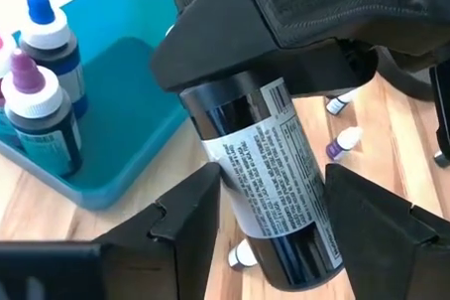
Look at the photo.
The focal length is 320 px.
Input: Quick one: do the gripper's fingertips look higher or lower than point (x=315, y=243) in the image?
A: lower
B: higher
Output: B
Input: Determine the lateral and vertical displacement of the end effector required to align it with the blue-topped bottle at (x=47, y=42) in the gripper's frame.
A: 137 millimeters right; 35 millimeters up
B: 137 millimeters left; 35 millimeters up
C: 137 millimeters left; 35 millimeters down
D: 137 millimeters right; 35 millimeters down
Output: B
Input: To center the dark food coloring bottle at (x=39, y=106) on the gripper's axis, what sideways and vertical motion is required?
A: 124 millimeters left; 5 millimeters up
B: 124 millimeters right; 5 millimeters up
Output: A
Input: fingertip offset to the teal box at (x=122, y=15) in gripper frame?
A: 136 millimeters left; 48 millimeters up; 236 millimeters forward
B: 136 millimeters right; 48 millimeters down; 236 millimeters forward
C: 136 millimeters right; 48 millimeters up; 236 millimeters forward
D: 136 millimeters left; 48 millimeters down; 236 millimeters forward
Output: A
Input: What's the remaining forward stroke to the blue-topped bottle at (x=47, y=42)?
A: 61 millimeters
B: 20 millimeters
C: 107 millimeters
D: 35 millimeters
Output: C
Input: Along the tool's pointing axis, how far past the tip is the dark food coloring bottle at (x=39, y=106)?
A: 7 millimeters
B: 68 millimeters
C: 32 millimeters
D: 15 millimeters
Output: B
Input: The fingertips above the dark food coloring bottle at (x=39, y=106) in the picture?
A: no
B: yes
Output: A
